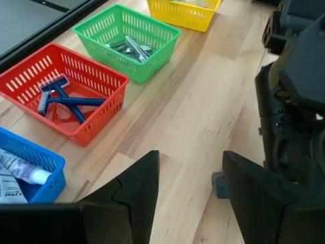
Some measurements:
far object the green basket at (131,46) vs the red basket at (62,95):
the green basket
pixel (67,29) distance to camera:
465 mm
est. distance the red basket at (62,95) to the green basket at (131,46):
153 mm
